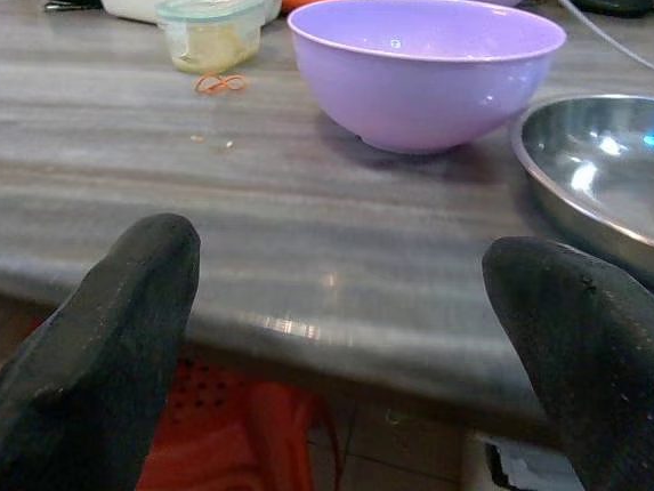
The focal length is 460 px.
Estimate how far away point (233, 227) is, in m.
0.198
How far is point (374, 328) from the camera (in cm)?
15.5
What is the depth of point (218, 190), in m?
0.221
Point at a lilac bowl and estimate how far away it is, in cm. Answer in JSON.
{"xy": [418, 74], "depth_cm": 19.7}
